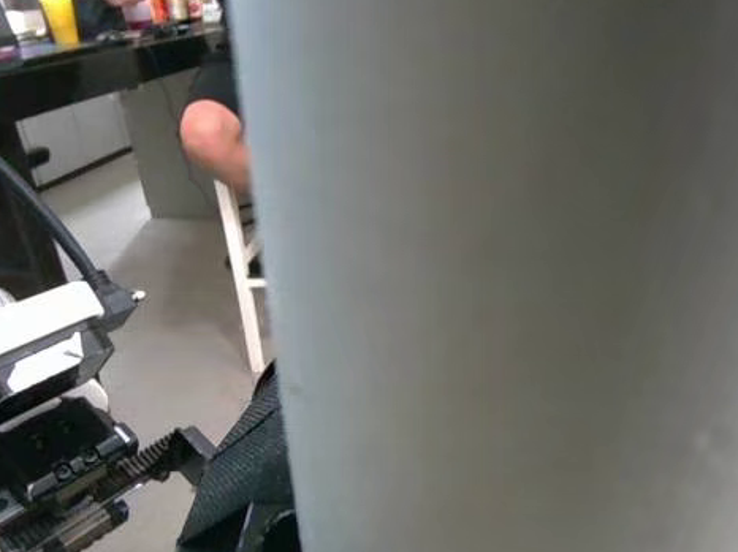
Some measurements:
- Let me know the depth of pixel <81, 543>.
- 0.28 meters.
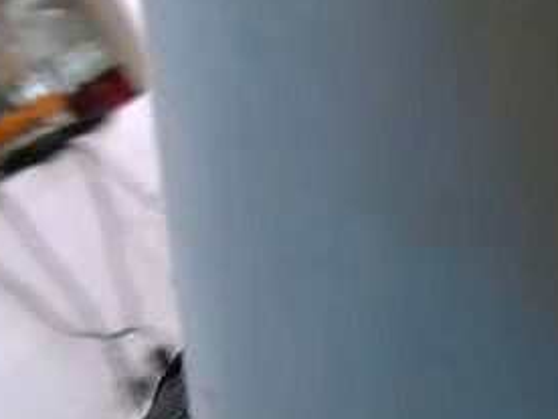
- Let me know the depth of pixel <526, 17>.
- 0.05 meters.
